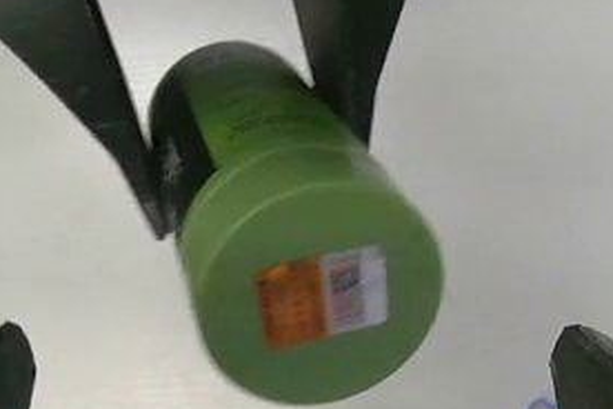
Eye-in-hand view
width (the green pill bottle at (312, 267)): 4 cm
the green pill bottle at (312, 267) camera distance: 16 cm
